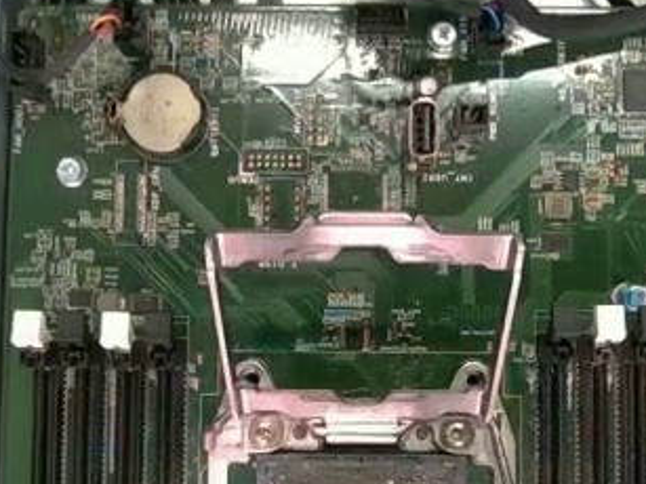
Q1. what is distance of the dark socket at <362, 482> to the camera
A1. 19.9 cm

Q2. How far is point <97, 72> from where the picture was taken?
A2. 21.8 cm

Q3. Could you estimate how far point <102, 45> is from the camera?
A3. 21.8 cm

Q4. Please verify whether the lens is less than 10 cm from point <569, 394>.
A4. no

